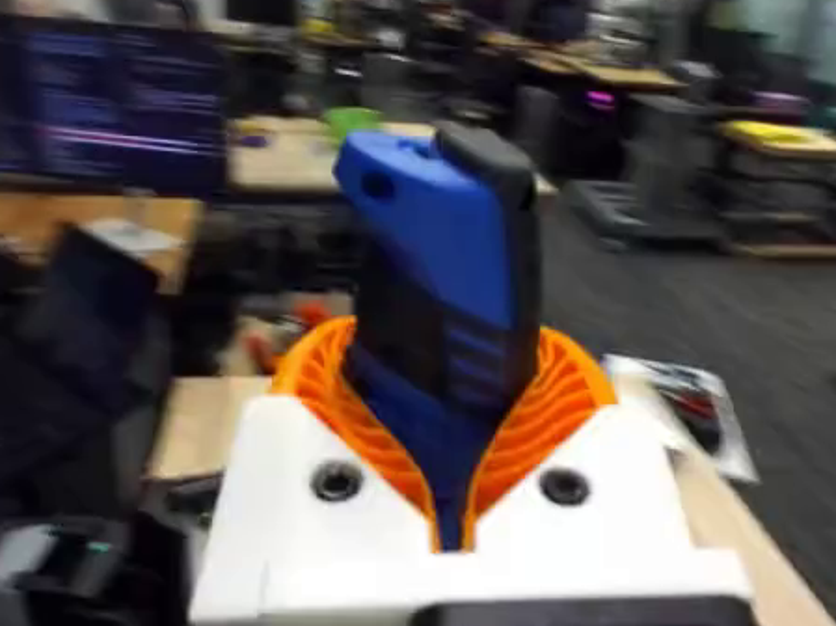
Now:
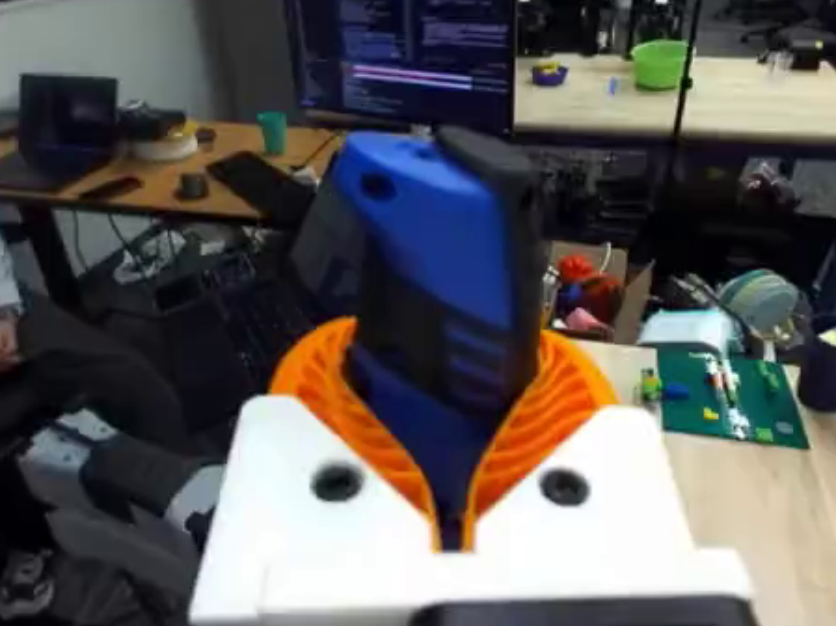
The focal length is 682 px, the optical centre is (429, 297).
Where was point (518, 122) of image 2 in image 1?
[234, 182]
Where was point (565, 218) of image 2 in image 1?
[284, 272]
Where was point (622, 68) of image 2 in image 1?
[320, 131]
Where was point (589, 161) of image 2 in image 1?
[299, 216]
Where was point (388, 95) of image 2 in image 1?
[95, 158]
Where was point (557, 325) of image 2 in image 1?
hidden
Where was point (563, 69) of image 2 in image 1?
[267, 132]
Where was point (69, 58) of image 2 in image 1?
out of view
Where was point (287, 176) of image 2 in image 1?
out of view
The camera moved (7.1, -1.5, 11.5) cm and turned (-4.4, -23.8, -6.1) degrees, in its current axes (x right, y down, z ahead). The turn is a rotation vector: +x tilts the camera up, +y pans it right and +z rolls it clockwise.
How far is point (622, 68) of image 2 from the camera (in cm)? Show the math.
In image 1: (320, 131)
Lens distortion: small
Corrected for the turn = (320, 131) rotated by (4.4, 23.8, 6.1) degrees = (631, 73)
Disparity in x = 631 − 622 = 9 px, too small to triangulate
Estimated depth ≈ 262.1 cm
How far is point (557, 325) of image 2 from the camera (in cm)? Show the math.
In image 1: hidden, so can't triangulate
Estimated depth ≈ 109.0 cm
